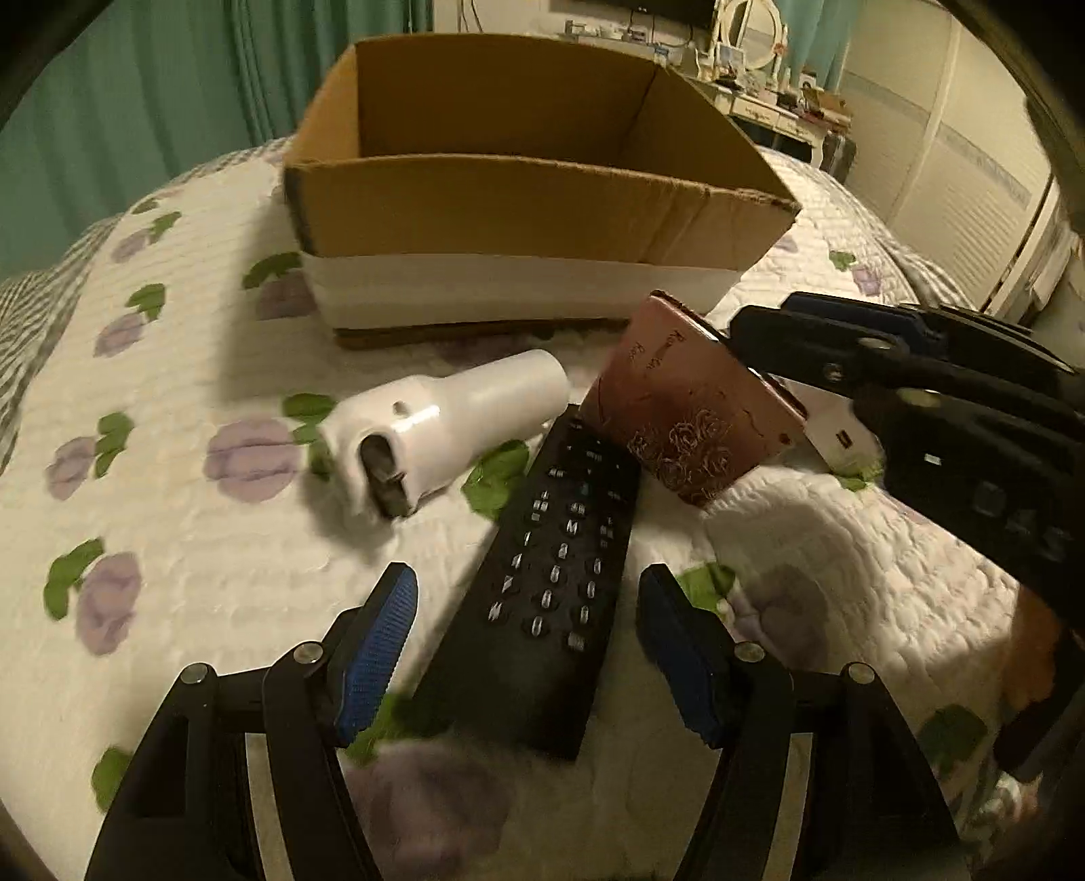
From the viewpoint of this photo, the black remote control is 11.5cm away.
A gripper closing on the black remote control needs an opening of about 4.1cm.
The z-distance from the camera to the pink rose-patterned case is 12.9cm.
